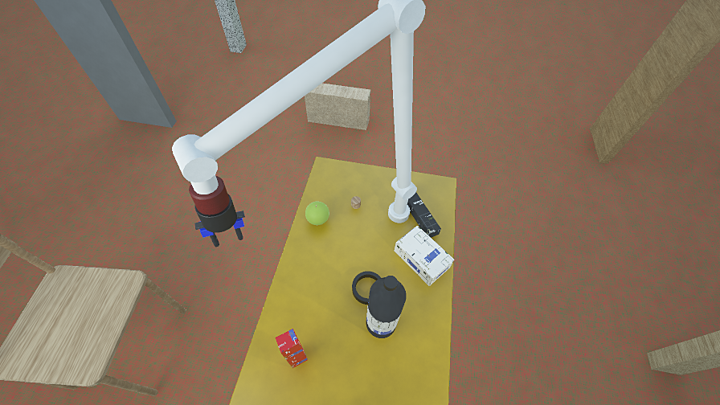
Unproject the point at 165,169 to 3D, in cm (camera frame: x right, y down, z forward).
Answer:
(-133.0, -22.3, 238.1)

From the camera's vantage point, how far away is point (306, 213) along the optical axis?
1162mm

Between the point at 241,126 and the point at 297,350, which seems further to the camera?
the point at 297,350

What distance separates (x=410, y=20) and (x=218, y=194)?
45.9 centimetres

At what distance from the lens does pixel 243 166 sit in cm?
241.1

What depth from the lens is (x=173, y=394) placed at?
5.298ft

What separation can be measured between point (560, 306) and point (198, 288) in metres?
1.98

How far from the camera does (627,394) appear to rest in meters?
1.65

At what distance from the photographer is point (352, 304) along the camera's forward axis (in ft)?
3.43

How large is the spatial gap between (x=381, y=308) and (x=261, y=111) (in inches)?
19.66

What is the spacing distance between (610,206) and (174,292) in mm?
2716

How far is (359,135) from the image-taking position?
8.558 ft

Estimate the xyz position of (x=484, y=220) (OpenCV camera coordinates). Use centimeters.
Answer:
(79.0, 11.4, 219.6)

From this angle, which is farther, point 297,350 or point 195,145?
point 297,350

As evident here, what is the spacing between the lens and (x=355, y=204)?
4.006ft

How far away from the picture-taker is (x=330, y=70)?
59.0cm

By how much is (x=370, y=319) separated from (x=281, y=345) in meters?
0.23

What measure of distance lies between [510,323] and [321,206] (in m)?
1.30

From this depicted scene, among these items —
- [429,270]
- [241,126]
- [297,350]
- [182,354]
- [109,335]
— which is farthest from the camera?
[182,354]

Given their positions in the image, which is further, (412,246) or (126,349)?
(126,349)

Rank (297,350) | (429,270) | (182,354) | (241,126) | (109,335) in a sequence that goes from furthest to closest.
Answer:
(182,354) → (109,335) → (429,270) → (297,350) → (241,126)

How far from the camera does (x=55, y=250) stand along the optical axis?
6.630ft

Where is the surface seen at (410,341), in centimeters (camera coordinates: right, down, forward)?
(14.3, 39.5, 98.9)
